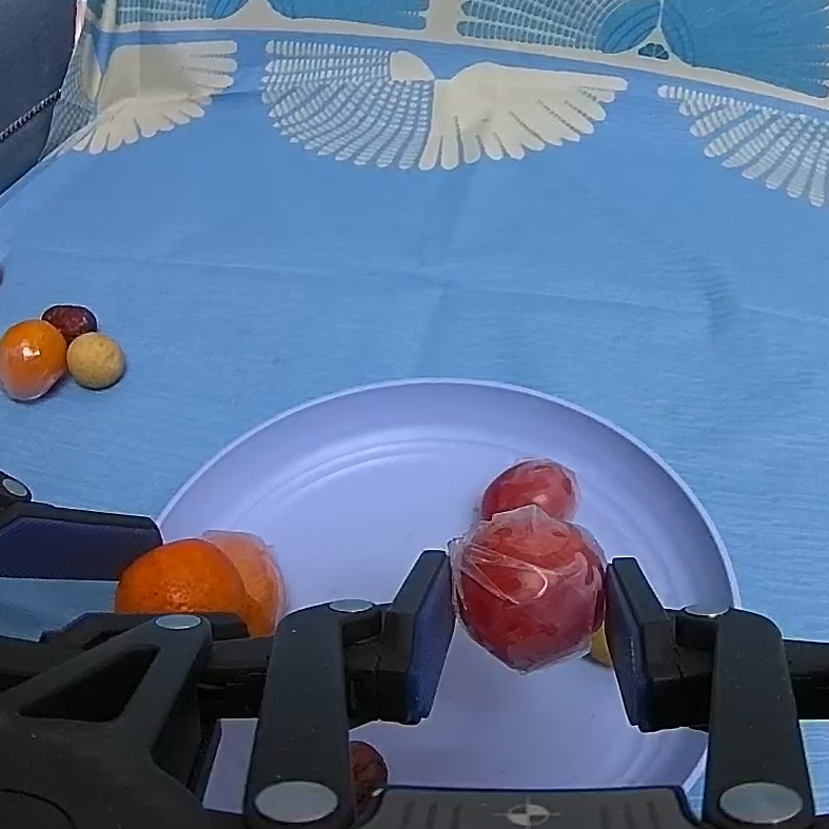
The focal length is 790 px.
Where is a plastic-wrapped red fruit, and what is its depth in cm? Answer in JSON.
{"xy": [528, 574], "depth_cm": 13.5}
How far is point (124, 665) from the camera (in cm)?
7.9
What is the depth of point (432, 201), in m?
0.451
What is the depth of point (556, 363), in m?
0.357
